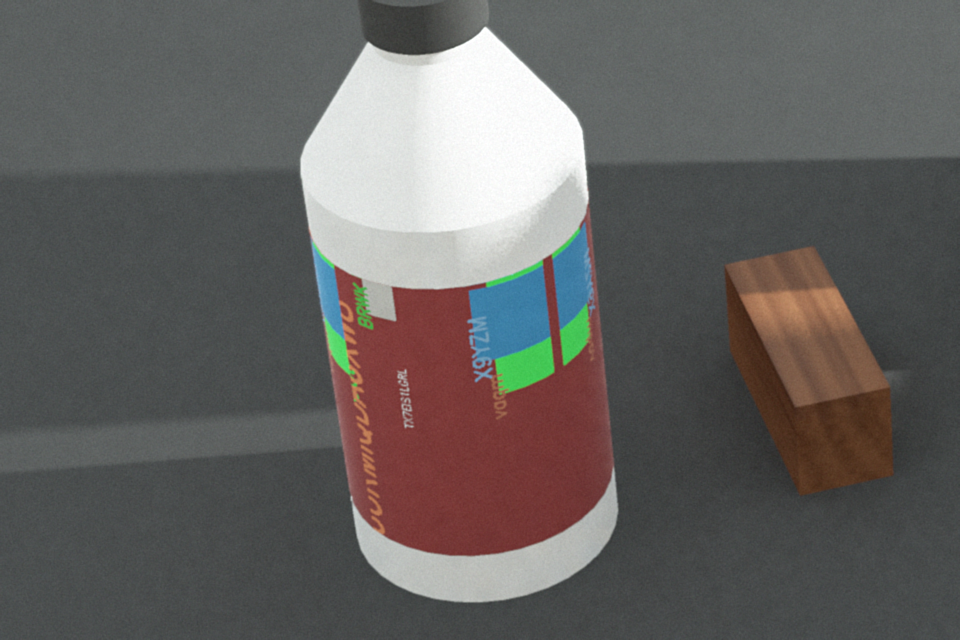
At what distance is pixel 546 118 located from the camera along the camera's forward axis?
2.629ft

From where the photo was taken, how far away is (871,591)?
84.2 cm

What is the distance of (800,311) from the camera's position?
0.89 m

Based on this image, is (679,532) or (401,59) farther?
(679,532)

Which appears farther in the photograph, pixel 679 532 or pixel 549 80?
pixel 549 80

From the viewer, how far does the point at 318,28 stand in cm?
108.7

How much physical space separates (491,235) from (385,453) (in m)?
0.07

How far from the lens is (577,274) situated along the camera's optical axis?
816mm

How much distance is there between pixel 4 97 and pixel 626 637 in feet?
1.09

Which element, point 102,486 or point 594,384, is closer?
point 594,384

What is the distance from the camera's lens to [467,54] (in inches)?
31.02

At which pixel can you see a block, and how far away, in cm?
(809, 371), 86.9 cm

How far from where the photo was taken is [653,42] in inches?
41.73

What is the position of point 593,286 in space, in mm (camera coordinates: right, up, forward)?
(28, 8, 830)

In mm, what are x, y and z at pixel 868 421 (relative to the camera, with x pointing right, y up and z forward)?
(98, -26, 865)

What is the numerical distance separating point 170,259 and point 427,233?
0.22 m

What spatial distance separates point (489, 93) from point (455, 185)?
0.02 meters

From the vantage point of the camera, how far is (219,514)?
892 mm
